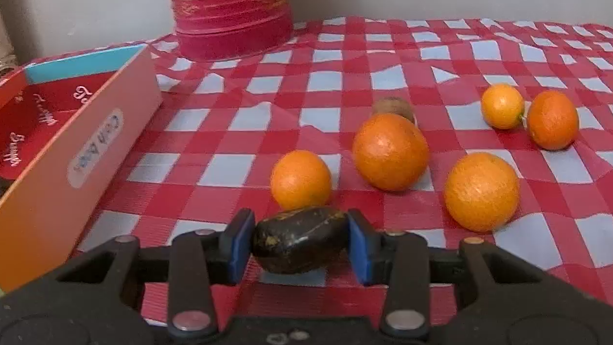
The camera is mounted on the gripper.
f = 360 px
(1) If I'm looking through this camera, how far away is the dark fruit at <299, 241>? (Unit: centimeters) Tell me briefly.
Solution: The z-distance from the camera to the dark fruit at <299, 241> is 11.8 centimeters.
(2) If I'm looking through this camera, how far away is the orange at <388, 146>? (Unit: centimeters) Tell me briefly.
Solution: The z-distance from the camera to the orange at <388, 146> is 17.4 centimeters.
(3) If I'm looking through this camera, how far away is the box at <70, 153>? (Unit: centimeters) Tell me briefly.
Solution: The z-distance from the camera to the box at <70, 153> is 17.4 centimeters.
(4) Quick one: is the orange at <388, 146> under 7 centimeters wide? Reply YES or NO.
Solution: YES.
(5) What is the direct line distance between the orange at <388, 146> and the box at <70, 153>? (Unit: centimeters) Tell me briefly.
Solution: The real-world distance between the orange at <388, 146> and the box at <70, 153> is approximately 17.3 centimeters.
